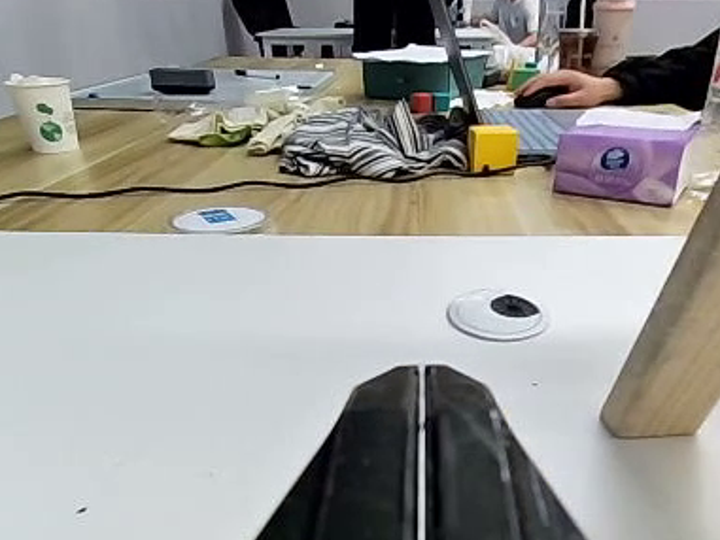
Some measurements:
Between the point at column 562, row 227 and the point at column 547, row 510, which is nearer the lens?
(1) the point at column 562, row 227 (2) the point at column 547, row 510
2
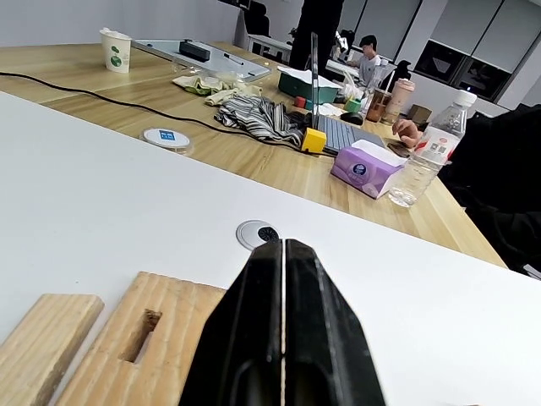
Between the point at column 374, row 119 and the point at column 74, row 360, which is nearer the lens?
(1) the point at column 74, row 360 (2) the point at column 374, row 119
1
